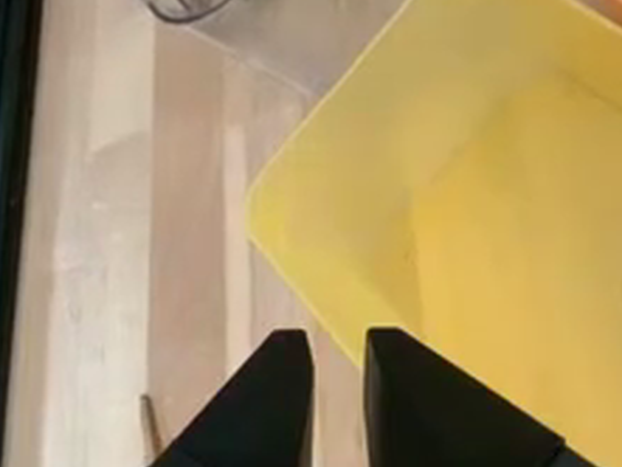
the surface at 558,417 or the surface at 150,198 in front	The surface at 558,417
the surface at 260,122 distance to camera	43 cm
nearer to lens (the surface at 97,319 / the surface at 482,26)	The surface at 482,26
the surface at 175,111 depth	47 cm
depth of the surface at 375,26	41 cm
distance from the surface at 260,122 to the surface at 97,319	13 cm
